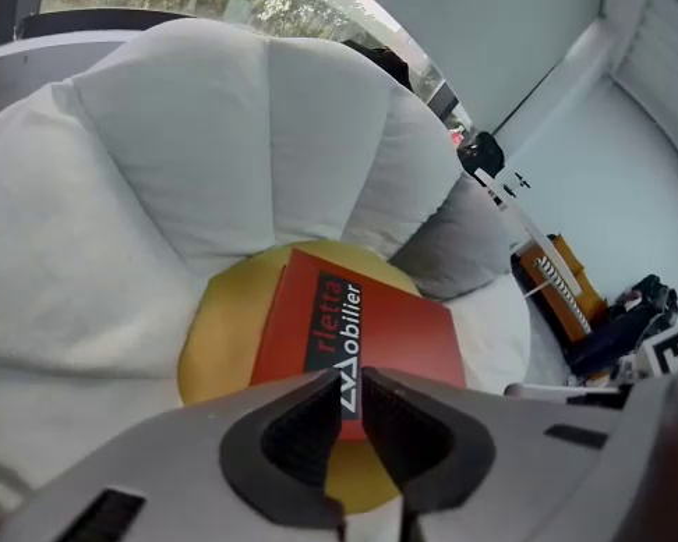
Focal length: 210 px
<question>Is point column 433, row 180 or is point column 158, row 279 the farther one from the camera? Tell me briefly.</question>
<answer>Point column 433, row 180, I'd say.</answer>
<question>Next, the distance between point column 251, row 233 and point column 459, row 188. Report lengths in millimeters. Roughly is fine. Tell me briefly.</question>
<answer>About 430 millimetres apart.</answer>
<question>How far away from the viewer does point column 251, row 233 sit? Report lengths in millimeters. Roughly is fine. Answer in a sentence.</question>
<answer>The depth is 260 millimetres.</answer>
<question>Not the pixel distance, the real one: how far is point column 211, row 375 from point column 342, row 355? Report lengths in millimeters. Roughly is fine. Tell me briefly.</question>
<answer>Estimated: 115 millimetres.</answer>
